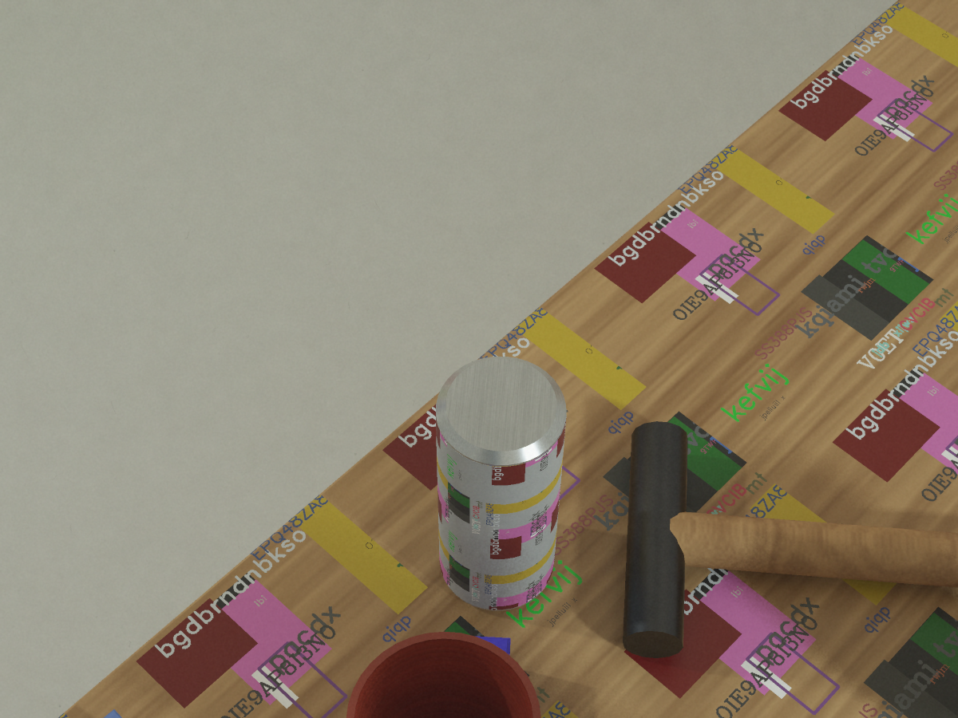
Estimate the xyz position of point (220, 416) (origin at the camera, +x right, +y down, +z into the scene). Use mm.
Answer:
(-276, 61, 1900)

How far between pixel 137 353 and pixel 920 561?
4.210 ft

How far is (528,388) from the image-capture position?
72.1 cm

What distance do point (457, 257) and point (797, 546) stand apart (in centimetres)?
124.9

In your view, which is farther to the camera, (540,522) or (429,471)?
(429,471)

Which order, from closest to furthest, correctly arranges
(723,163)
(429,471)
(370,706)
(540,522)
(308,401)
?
(370,706)
(540,522)
(429,471)
(723,163)
(308,401)

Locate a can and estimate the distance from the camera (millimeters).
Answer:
(499,480), 715 millimeters

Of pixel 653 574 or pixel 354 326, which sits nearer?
pixel 653 574

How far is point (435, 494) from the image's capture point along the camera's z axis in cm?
84.8

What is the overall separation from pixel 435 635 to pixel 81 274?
1.40 meters

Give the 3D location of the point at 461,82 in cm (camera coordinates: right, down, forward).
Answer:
(-2.1, -34.0, 218.4)

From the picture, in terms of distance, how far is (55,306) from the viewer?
198.3 cm

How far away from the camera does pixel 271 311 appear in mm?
1980

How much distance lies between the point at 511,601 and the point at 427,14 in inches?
61.05

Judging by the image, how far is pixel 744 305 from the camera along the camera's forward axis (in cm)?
91.4

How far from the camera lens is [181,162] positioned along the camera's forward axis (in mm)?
2106

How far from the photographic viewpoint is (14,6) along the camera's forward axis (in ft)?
7.40

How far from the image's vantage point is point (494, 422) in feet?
2.34
